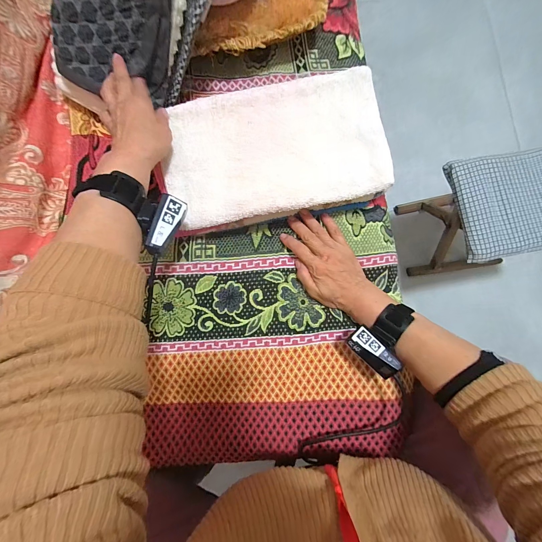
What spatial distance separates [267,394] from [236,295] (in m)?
0.155

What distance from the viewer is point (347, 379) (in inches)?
14.48

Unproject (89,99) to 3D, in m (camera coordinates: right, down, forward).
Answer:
(-0.280, -0.265, 0.387)

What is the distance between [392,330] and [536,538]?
193mm

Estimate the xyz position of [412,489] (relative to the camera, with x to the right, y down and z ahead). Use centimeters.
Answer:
(13.8, 21.4, 24.6)

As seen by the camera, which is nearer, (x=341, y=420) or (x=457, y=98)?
(x=341, y=420)

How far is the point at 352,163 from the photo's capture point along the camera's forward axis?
34.7cm

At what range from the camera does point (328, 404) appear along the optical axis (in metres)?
0.368

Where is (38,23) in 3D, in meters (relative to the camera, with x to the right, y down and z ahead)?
(-0.378, -0.402, 0.408)

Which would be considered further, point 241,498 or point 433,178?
point 433,178

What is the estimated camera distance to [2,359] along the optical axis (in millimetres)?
149

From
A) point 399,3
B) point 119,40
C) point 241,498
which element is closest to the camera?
point 241,498

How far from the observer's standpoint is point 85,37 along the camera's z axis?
13.13 inches

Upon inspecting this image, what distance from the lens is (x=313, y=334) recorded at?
0.374 metres

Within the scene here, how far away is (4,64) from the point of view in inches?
13.92

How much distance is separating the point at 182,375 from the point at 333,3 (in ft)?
2.341

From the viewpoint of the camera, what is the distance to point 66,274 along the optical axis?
0.186 metres

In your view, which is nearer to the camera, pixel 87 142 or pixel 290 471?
pixel 290 471

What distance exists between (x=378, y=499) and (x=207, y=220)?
36.2 centimetres

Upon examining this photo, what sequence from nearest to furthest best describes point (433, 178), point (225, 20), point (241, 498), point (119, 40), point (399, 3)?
point (241, 498)
point (119, 40)
point (225, 20)
point (433, 178)
point (399, 3)

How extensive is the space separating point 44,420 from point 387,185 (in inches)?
15.86

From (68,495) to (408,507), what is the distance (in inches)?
10.51

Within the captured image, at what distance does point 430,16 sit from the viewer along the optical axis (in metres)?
0.978
